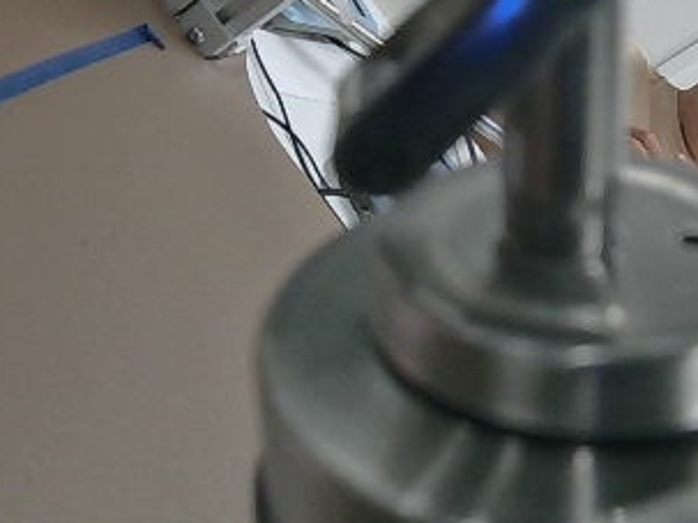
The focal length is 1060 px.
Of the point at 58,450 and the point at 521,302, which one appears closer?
the point at 521,302

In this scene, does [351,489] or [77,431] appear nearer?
[351,489]

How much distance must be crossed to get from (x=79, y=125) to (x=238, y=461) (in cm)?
16.8

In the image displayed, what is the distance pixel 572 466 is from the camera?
0.404 ft

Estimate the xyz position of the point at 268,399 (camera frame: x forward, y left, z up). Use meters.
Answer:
(0.142, 0.010, -0.018)

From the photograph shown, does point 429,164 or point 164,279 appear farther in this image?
point 164,279

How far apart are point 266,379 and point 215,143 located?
1.488ft

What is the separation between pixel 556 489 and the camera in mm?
121

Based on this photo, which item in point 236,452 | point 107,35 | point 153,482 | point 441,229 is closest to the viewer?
point 441,229

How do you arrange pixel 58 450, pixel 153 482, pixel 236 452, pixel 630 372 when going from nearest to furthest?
1. pixel 630 372
2. pixel 58 450
3. pixel 153 482
4. pixel 236 452

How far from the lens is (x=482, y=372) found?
0.127m

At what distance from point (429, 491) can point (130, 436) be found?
12.51 inches

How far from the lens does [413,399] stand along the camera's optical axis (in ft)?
0.443

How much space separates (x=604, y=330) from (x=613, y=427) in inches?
0.43

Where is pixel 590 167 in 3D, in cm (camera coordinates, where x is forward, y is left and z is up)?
(13.5, -3.1, 1.2)

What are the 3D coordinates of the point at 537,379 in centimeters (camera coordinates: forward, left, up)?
(12.4, -2.2, -1.4)

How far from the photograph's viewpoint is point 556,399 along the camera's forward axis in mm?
124

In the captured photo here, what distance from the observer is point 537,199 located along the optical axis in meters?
0.136

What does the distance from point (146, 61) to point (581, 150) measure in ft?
1.538

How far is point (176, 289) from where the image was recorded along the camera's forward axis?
1.621ft

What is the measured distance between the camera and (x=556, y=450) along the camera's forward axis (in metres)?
0.125

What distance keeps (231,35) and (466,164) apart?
46.3 cm

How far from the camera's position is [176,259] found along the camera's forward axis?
19.93 inches
